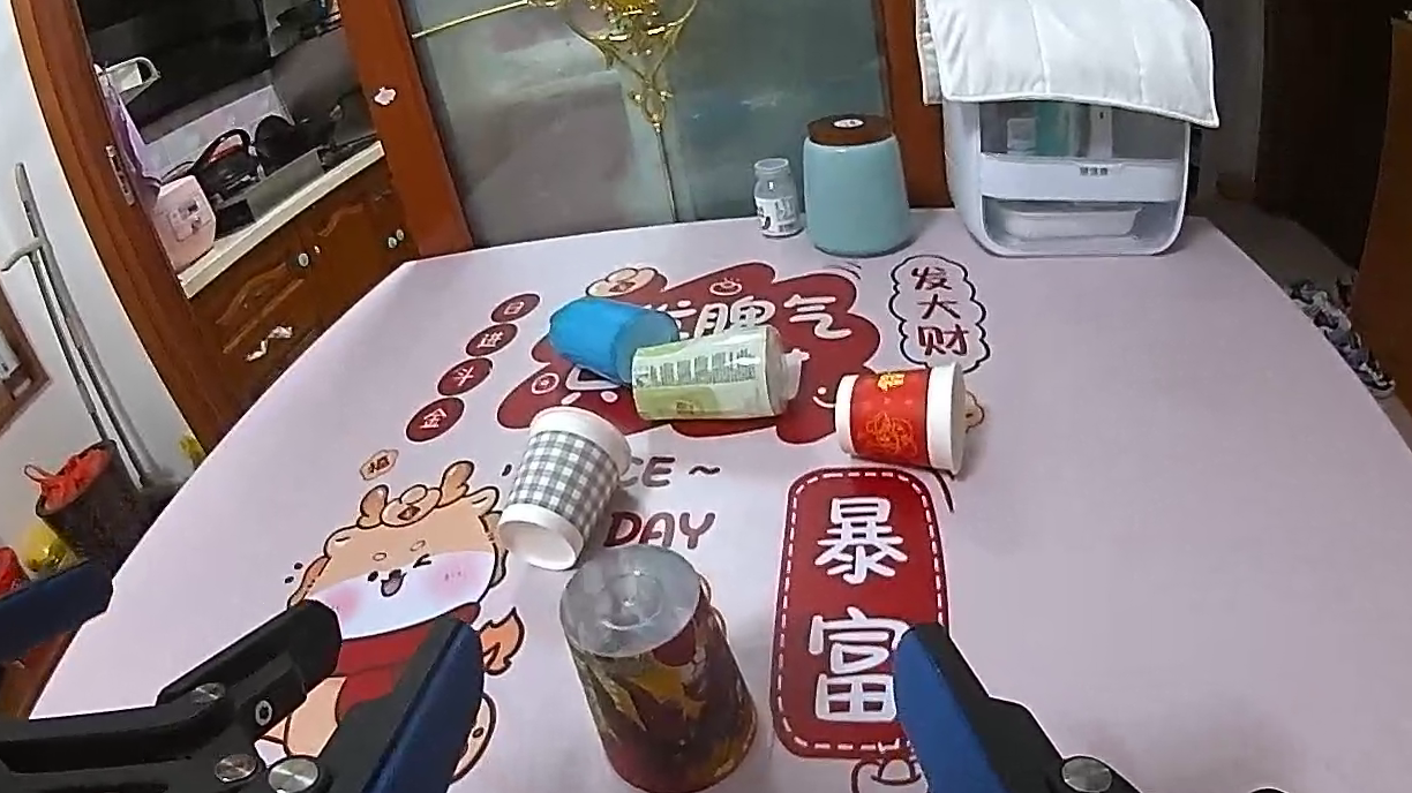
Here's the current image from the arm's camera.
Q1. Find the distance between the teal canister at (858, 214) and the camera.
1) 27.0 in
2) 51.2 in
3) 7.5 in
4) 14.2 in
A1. 1

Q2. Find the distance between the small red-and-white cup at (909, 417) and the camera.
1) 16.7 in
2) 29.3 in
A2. 1

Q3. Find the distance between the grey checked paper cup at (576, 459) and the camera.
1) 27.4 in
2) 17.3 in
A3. 2

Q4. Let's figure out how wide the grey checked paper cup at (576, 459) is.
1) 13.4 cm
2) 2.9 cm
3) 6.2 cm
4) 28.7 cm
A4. 3

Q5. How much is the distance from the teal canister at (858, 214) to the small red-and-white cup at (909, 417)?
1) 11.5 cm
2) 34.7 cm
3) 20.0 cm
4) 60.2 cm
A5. 2

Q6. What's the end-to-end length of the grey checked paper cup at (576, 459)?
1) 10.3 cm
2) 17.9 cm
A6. 1

